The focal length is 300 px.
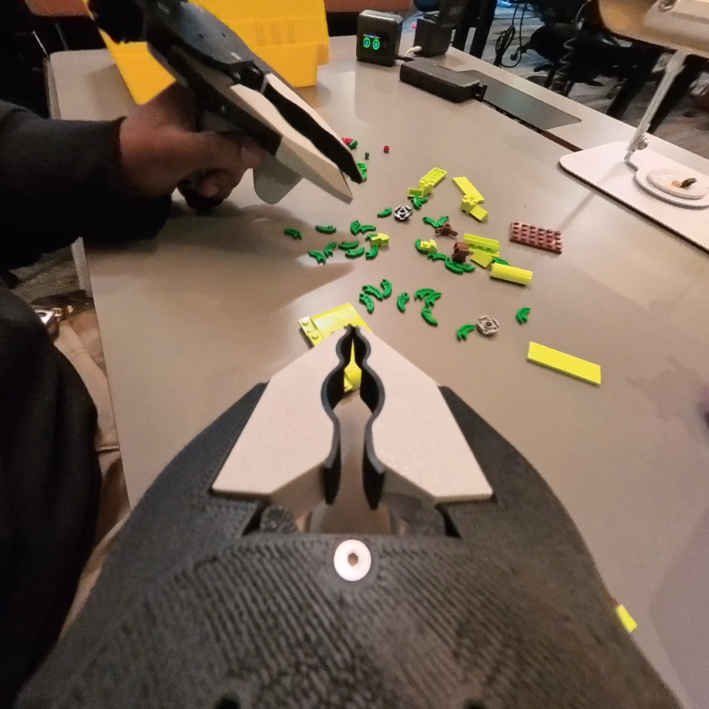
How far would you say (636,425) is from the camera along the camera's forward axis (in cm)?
19.0

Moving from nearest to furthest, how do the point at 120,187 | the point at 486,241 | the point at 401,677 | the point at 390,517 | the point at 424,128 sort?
the point at 401,677, the point at 390,517, the point at 120,187, the point at 486,241, the point at 424,128

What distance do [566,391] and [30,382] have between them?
323 millimetres

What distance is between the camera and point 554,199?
1.107 feet

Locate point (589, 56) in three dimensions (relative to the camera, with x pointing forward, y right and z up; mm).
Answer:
(1465, 1160, 1469)

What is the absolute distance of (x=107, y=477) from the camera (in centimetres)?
16.9

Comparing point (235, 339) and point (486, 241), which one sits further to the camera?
point (486, 241)

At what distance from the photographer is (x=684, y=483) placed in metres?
0.17

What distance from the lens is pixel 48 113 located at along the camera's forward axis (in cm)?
58.1

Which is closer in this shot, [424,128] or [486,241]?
[486,241]

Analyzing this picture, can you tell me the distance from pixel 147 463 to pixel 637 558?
0.26m

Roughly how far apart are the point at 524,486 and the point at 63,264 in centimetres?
166.7

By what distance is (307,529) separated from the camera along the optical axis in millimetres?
146

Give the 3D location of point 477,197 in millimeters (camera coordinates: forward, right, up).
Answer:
(322, 133, 170)

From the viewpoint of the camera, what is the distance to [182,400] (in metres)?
0.18

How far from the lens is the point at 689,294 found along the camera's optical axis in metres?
0.26

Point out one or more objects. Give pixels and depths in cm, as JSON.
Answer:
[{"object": "yellow bin", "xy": [268, 38], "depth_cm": 40.6}]

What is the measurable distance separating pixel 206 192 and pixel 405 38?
0.77 m
